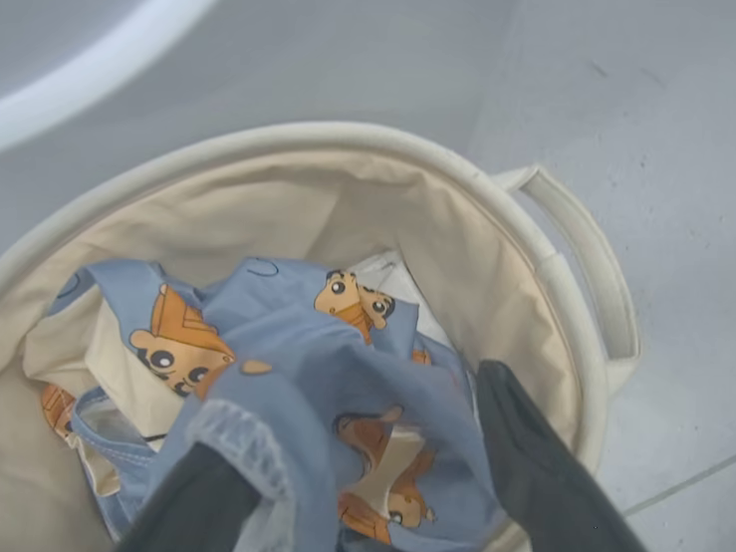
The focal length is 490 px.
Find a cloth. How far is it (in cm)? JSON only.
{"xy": [366, 427], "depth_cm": 22.9}
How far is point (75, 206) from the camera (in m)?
0.248
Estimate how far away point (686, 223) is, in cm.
48.8
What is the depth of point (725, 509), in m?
0.404
